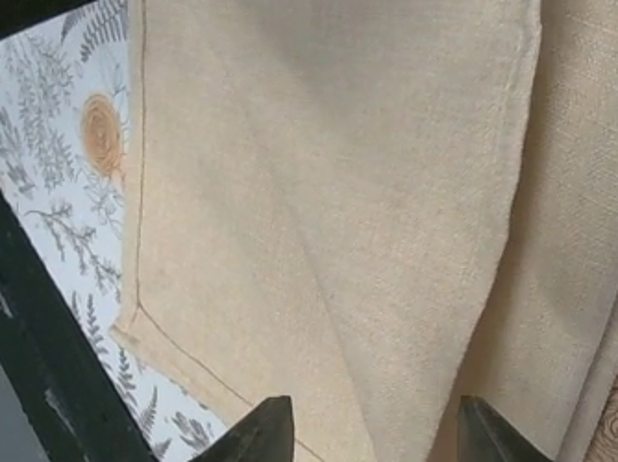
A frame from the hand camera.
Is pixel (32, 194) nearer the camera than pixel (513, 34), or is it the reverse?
pixel (513, 34)
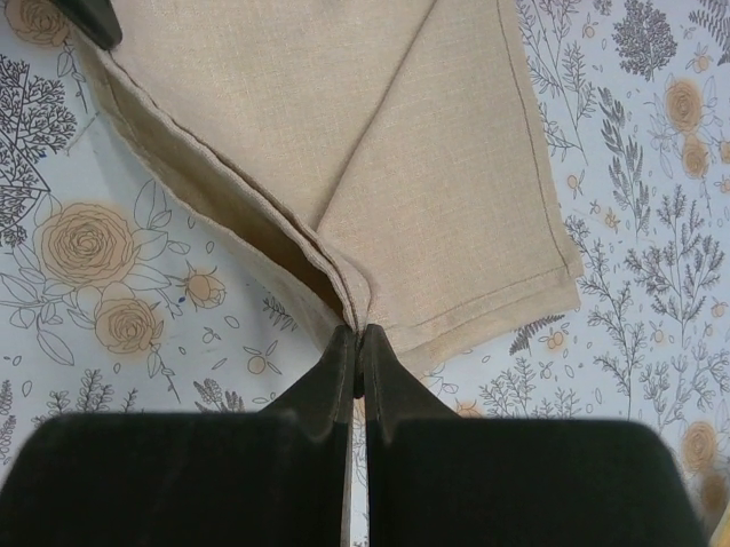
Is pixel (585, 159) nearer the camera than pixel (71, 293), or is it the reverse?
pixel (71, 293)
